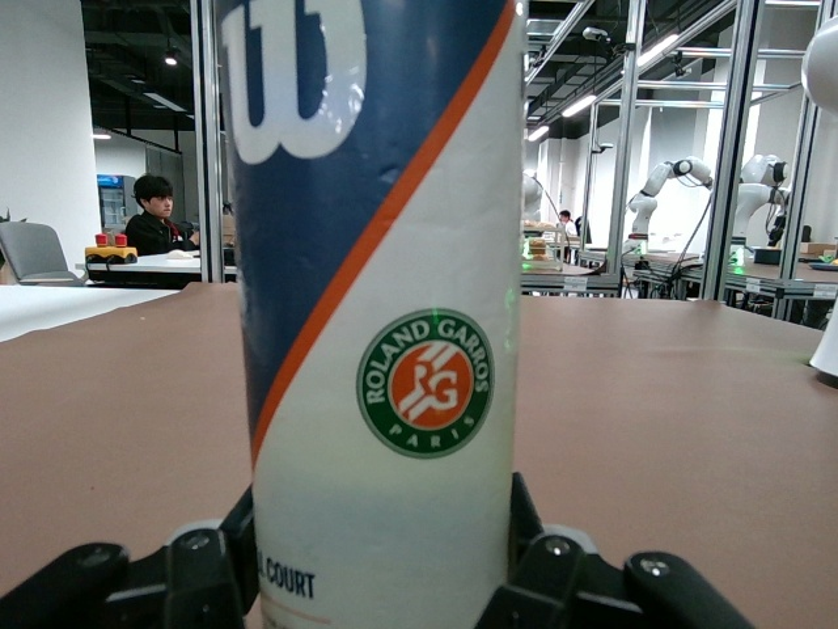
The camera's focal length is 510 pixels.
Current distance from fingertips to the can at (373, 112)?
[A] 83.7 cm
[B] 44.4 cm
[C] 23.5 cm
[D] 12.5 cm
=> [D] 12.5 cm
